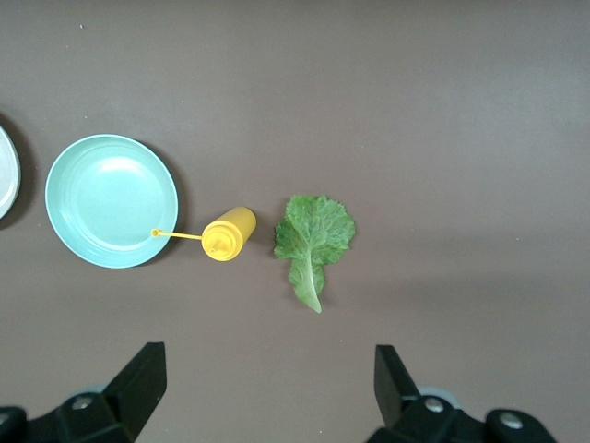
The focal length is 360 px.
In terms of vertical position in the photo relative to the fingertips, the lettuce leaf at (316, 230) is further up.
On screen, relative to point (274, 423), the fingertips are higher.
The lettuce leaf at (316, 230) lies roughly 0.37 metres from the fingertips.
